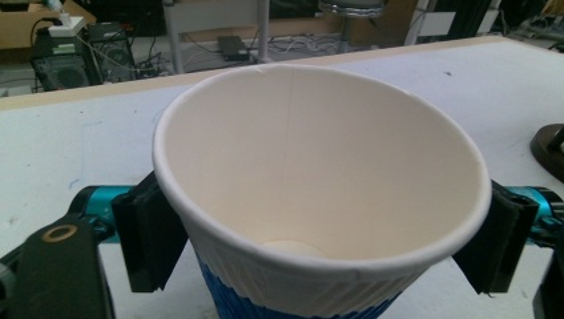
The nearer to the camera, of the surface at 499,97 and the surface at 387,99, is the surface at 387,99.
The depth of the surface at 299,25 is 2.588 meters.
Between the surface at 317,145 and the surface at 329,37, the nearer to the camera turns out to be the surface at 317,145.
